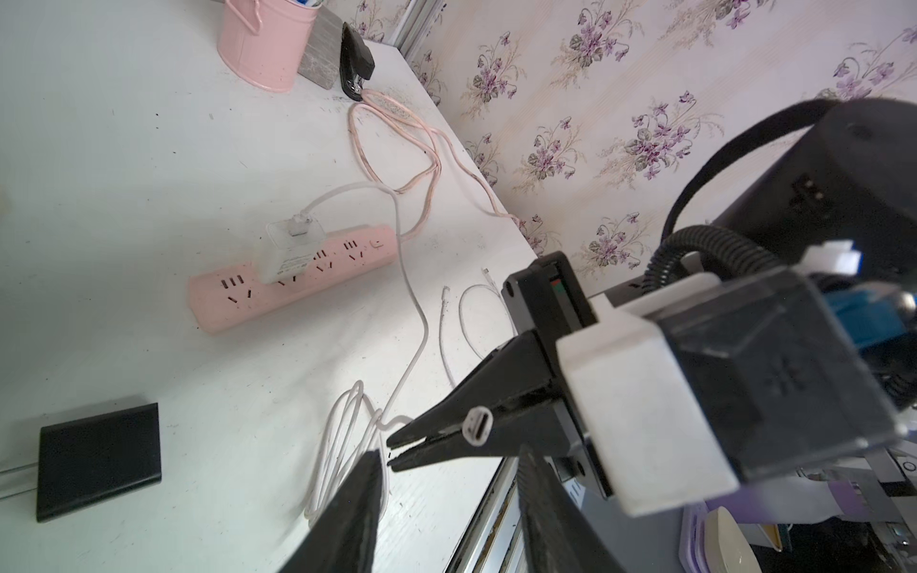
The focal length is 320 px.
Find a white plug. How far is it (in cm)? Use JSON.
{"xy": [477, 425], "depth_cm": 13.5}
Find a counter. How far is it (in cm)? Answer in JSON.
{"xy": [124, 164], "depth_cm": 28.9}
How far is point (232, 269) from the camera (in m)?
0.282
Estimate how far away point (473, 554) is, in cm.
33.6
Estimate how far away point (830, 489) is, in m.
0.571
